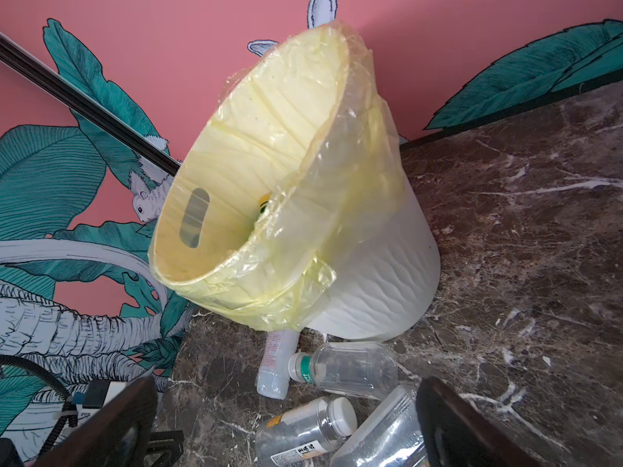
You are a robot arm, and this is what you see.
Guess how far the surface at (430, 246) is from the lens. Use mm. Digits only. 353
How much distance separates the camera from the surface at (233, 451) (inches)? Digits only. 18
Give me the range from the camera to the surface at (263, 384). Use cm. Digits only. 40
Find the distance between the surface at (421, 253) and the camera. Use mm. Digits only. 317
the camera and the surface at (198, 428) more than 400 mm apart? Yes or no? yes
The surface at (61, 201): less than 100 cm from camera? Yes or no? yes
